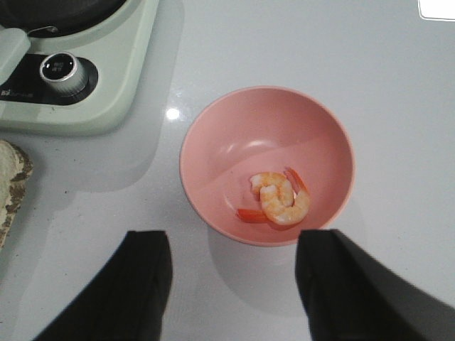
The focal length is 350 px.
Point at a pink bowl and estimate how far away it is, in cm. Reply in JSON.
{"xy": [258, 129], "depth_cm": 32.0}
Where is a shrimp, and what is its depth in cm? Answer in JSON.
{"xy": [283, 212], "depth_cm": 29.1}
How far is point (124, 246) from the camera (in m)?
0.10
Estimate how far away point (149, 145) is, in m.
0.35
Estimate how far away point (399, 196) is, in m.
0.31
